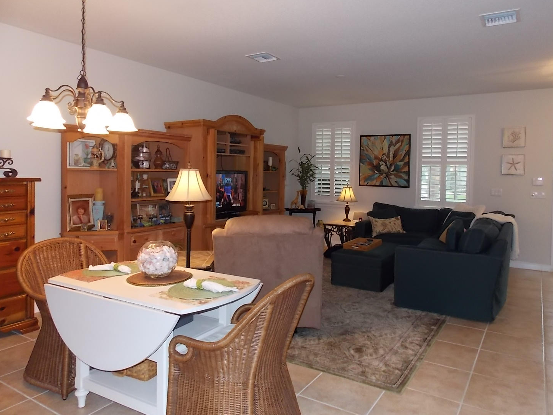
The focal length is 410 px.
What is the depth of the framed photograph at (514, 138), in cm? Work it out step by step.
Endpoints: (502, 137), (525, 137)
Actual size ≈ 36.3 cm
Apparent size = 525 − 502 = 23 px
Distance = focal length × actual size ÷ apparent size = 410 × 36.3 ÷ 23 = 647.1 cm
